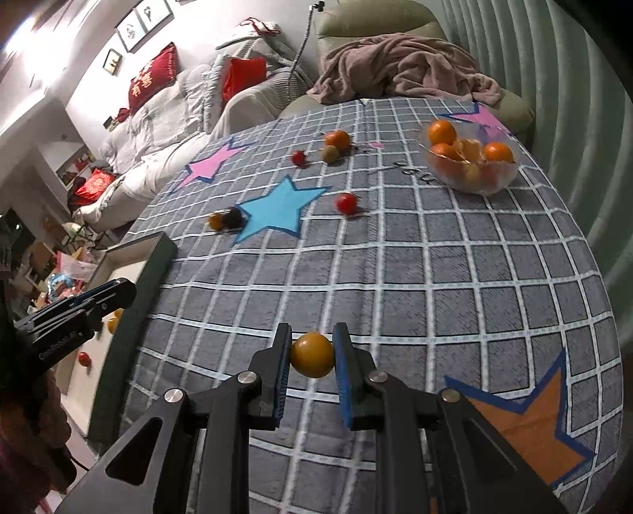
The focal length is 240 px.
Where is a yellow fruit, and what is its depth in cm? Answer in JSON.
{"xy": [311, 352], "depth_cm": 10.0}
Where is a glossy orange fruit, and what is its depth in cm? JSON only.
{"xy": [339, 138], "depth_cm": 31.0}
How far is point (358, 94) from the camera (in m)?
0.718
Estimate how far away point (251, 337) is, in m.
0.191
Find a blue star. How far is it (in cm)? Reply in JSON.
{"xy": [277, 209], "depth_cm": 28.7}
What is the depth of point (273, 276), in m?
0.224
